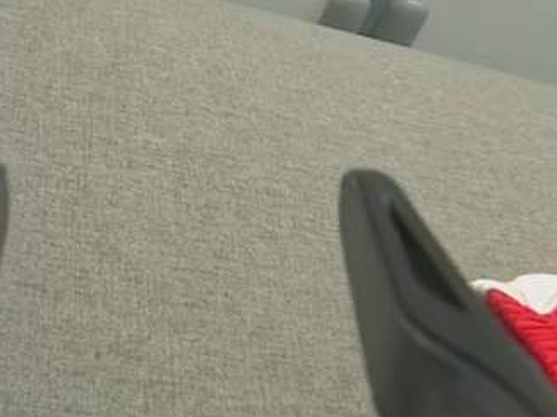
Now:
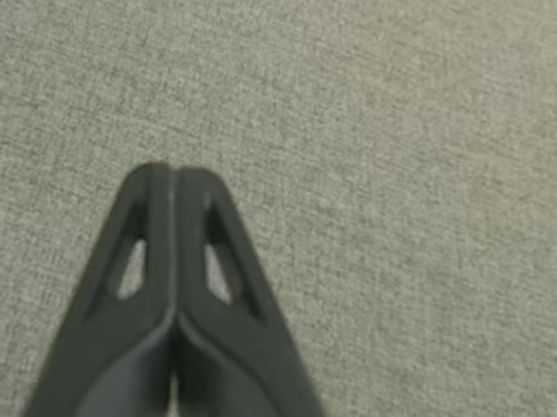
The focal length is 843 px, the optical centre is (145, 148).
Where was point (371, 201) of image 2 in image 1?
out of view
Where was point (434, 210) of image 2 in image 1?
out of view
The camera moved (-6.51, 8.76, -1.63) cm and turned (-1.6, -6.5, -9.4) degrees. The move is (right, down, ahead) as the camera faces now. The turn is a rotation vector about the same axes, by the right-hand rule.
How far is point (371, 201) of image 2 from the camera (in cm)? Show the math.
Match in image 1: out of view, so can't triangulate
Estimated depth ≈ 20.4 cm
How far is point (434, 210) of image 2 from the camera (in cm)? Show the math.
Match in image 1: out of view, so can't triangulate
Estimated depth ≈ 20.9 cm
